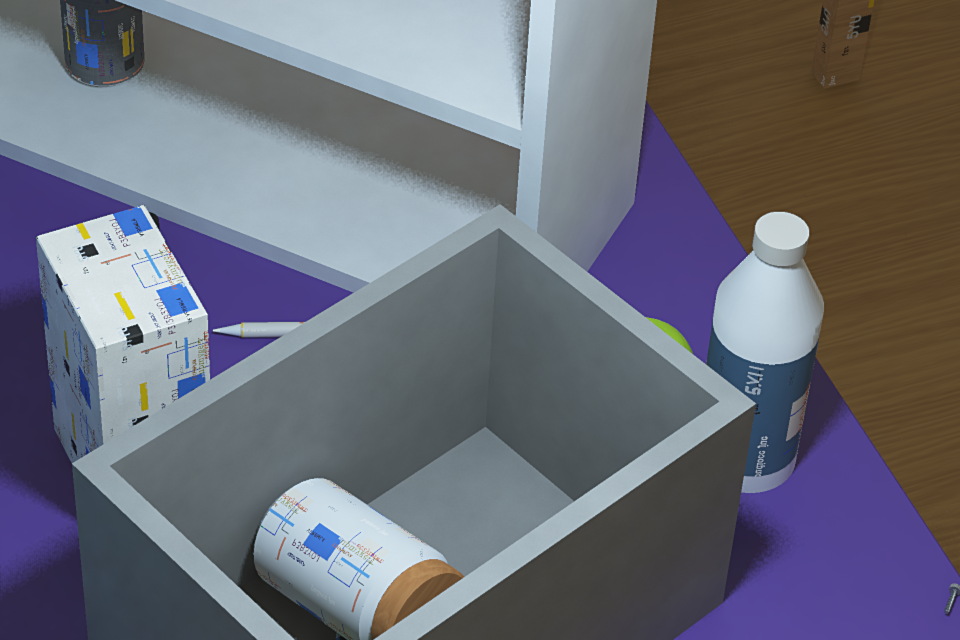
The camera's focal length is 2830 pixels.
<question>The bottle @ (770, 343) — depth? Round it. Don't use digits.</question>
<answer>One hundred fifty-nine centimetres.</answer>
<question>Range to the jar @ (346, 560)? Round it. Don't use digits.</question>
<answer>One hundred fifty-three centimetres.</answer>
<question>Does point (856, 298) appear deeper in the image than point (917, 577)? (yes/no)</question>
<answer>Yes.</answer>
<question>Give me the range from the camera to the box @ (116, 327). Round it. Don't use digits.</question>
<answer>One hundred fifty-three centimetres.</answer>
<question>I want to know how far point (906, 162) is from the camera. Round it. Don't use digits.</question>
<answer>Three hundred eight centimetres.</answer>
